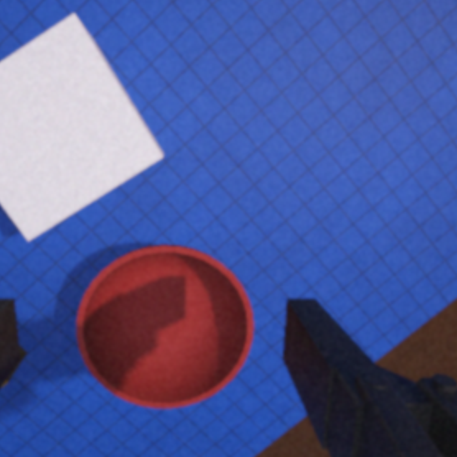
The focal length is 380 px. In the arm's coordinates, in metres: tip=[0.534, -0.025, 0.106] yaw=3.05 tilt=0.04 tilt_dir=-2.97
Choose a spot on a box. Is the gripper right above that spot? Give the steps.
Box: pixel (50, 129)
Where the gripper would land: (156, 265)
Gap right in the image ≈ -0.039 m
Gap up in the image ≈ 0.069 m
Image right, in the arm's axes = (cos(yaw), sin(yaw)) = (cos(3.05), sin(3.05)) = (-0.996, 0.091)
Image up, in the arm's axes = (-sin(yaw), cos(yaw)) = (-0.091, -0.996)
Move = gap right × image right + gap up × image up = -0.039 × (-0.996, 0.091) + 0.069 × (-0.091, -0.996) = (0.033, -0.072) m
Target = tip + move = (0.534, -0.025) + (0.033, -0.072) = (0.567, -0.097) m
Distance to move = √(0.033² + (-0.072)²) = 0.079 m
Lined up (within 0.02 m)? 0.079 ≥ 0.02, so no
